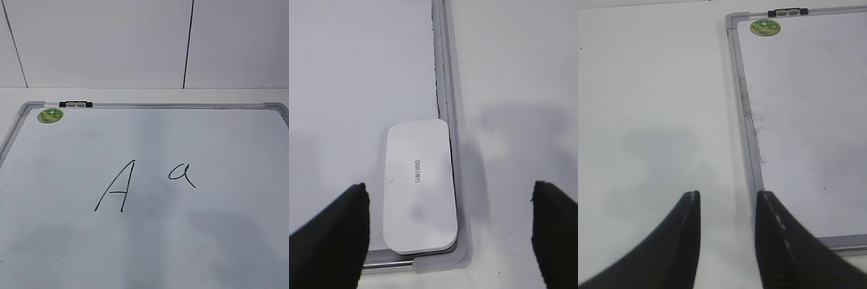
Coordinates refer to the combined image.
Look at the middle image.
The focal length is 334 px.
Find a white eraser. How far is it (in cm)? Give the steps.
Location: (419, 184)
Edges: (384, 188), (453, 185)
Apparent size = √((453 - 384)² + (188 - 185)²) = 69 px
True size ≈ 6.1 cm
Distance from the camera = focal length · true size / apparent size = 334 · 6.1 / 69 = 29.5 cm
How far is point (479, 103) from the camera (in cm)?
39.5
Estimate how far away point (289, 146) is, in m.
0.37
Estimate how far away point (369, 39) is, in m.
0.47
